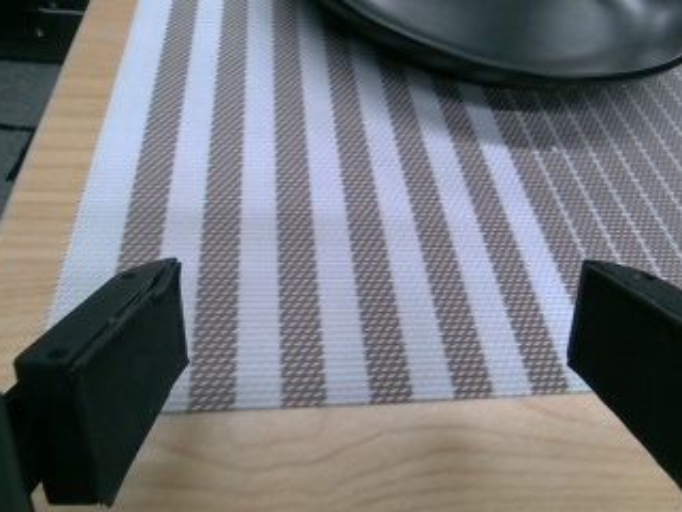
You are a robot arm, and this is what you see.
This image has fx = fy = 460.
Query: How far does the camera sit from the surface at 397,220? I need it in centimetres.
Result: 15.4 cm.
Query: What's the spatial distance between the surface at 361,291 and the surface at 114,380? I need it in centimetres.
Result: 8.2 cm.
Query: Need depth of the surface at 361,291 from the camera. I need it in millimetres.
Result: 138 mm.
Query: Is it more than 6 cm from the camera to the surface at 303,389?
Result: Yes.
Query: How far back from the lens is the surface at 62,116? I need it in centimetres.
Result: 16.1 cm.
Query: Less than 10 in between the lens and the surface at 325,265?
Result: Yes.
